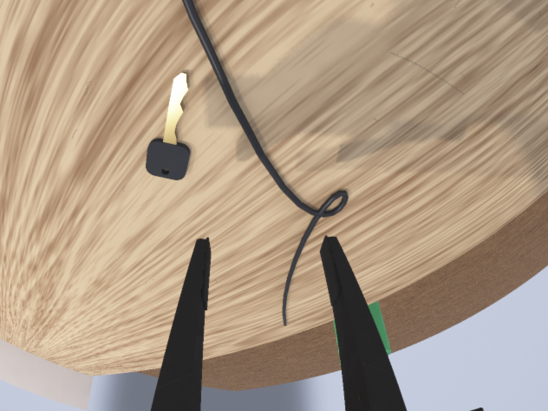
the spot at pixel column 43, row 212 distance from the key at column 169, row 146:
11.2 cm
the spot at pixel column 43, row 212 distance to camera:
13.5 cm
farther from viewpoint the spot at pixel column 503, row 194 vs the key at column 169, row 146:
The spot at pixel column 503, row 194
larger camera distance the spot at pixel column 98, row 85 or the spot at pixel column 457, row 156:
The spot at pixel column 457, row 156
